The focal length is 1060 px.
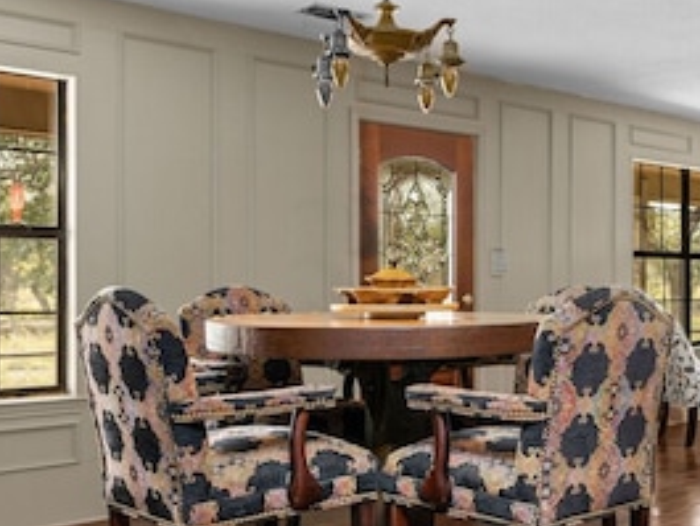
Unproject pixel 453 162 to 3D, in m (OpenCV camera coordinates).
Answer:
(0.63, -0.60, 6.36)

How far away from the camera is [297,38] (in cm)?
560

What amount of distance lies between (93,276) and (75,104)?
765 millimetres

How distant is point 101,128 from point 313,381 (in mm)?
1604

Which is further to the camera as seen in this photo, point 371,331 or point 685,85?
point 685,85

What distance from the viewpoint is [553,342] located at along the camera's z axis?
2178mm

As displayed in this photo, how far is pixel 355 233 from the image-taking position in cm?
580

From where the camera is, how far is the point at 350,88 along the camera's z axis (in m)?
5.79

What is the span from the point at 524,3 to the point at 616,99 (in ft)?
8.26

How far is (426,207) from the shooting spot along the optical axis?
6224 mm

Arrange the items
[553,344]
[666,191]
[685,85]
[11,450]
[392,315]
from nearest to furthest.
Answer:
[553,344] < [392,315] < [11,450] < [685,85] < [666,191]

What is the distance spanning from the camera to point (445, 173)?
6.33m

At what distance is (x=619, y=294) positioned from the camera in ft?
7.27

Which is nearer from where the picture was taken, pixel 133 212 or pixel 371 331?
pixel 371 331

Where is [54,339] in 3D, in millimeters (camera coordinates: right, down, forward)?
(-1302, 343, 4970)

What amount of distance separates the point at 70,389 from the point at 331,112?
6.38 feet

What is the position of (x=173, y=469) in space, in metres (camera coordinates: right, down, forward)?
(-0.37, 0.44, 2.32)

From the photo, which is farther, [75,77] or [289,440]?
[75,77]

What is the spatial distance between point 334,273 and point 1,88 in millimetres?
1846

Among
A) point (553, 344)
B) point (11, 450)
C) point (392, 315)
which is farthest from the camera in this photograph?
point (11, 450)

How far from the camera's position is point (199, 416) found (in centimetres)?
231

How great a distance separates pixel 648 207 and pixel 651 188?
0.15 m

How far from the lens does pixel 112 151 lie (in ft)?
16.4
